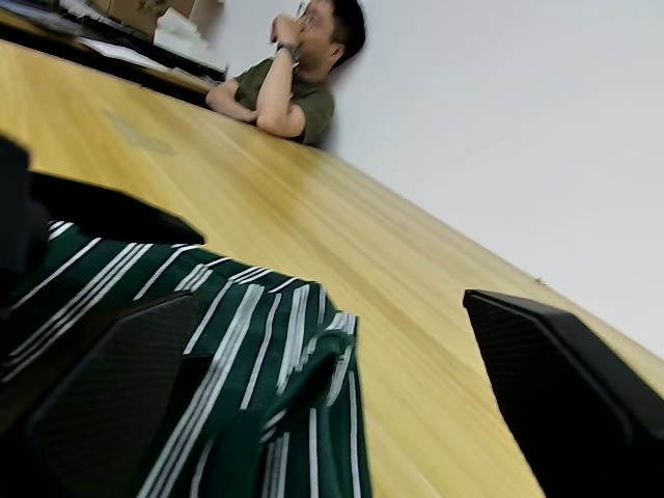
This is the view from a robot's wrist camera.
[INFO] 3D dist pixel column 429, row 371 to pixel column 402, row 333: 4.1cm.
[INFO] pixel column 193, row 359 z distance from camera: 15.4cm.
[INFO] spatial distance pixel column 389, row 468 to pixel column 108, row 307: 16.2cm.
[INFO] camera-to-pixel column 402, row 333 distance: 27.6cm.
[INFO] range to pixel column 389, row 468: 16.0cm.
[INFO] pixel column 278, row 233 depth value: 34.2cm.
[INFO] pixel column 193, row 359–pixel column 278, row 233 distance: 20.6cm.
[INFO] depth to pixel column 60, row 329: 13.9cm.
